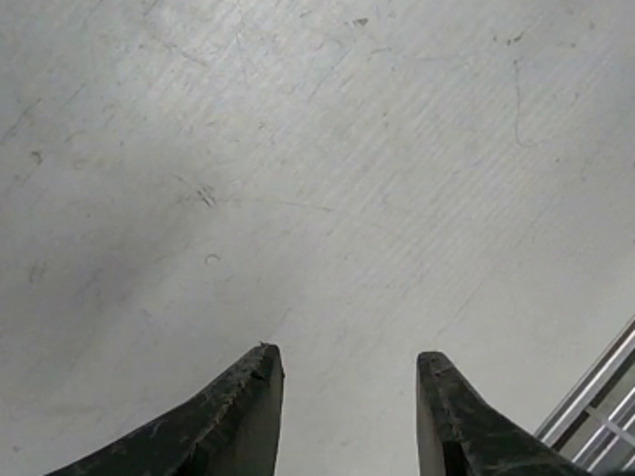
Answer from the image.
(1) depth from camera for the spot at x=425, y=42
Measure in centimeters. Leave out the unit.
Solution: 21.3
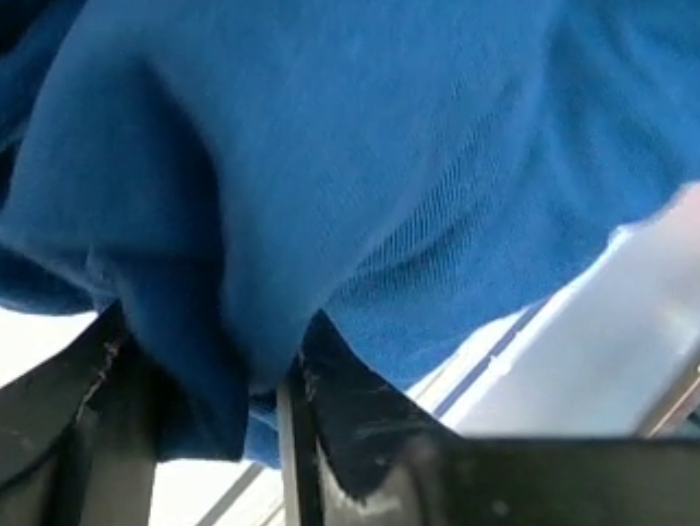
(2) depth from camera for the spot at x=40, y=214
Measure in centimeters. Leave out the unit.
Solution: 10.1
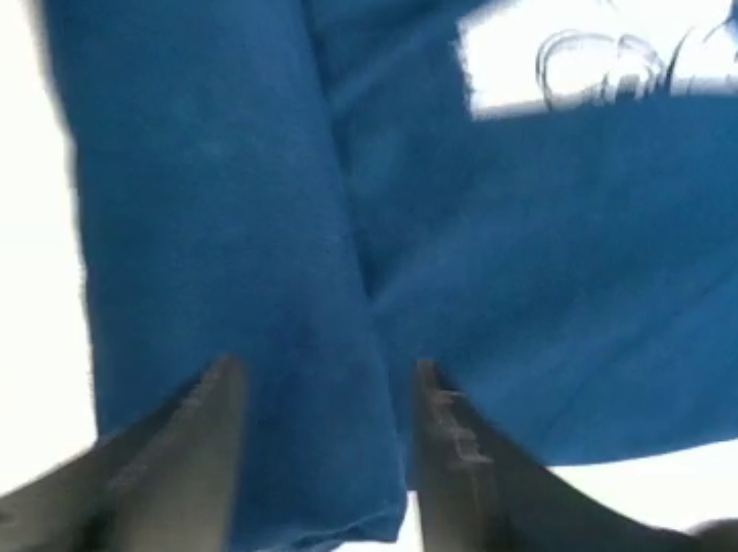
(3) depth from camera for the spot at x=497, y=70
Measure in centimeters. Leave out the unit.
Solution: 22.0
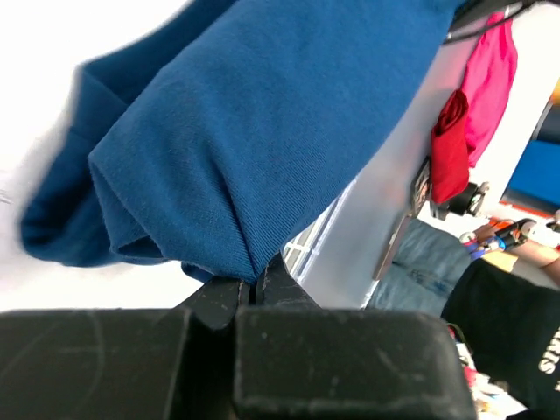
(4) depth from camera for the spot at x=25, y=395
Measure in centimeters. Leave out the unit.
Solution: 3.0
